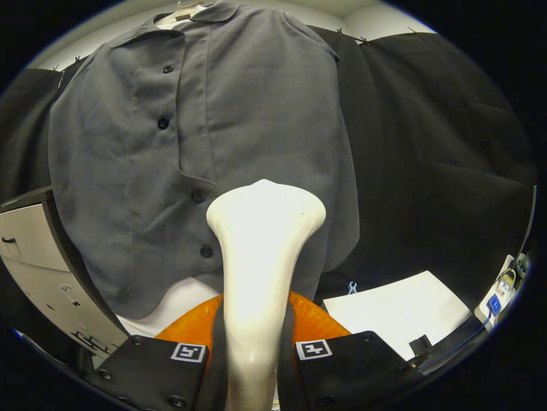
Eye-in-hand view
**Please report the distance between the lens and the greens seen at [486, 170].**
not in view

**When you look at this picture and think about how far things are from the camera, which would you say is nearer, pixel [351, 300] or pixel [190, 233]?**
pixel [190, 233]

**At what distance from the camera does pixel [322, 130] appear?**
approximately 18.8 cm

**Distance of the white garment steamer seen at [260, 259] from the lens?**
approximately 11.7 cm

